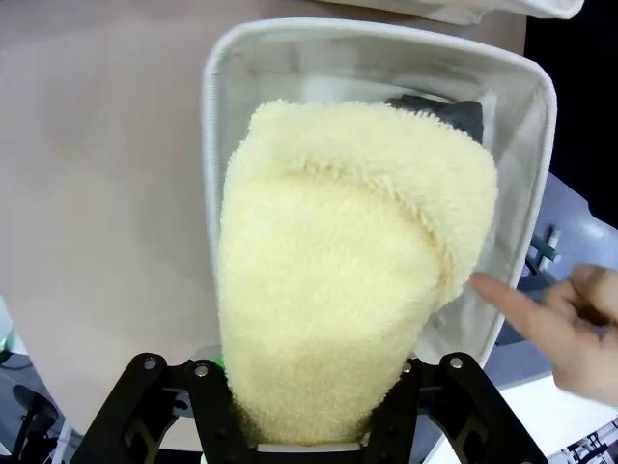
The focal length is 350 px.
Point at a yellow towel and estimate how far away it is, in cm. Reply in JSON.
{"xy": [348, 280], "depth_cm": 7.9}
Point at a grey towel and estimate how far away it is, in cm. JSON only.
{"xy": [446, 113], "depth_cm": 22.0}
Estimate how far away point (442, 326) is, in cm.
33.2
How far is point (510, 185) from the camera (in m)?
0.243
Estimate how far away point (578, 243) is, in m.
1.545
